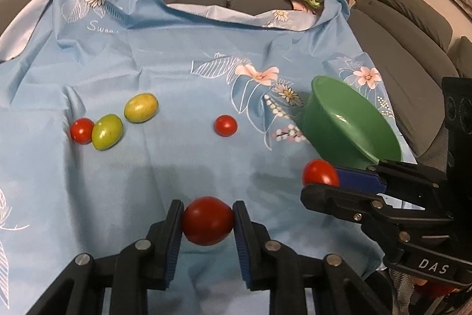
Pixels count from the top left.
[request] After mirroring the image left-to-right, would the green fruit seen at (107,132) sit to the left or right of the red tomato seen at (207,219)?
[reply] right
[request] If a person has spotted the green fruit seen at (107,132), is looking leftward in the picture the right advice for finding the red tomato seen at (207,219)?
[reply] no
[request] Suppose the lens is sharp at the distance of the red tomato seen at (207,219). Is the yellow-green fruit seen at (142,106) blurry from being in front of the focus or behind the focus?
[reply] behind the focus
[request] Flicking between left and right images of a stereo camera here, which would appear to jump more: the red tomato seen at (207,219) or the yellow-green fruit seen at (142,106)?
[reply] the red tomato
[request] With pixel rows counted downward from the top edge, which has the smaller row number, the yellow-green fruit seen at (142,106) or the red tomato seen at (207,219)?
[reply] the yellow-green fruit
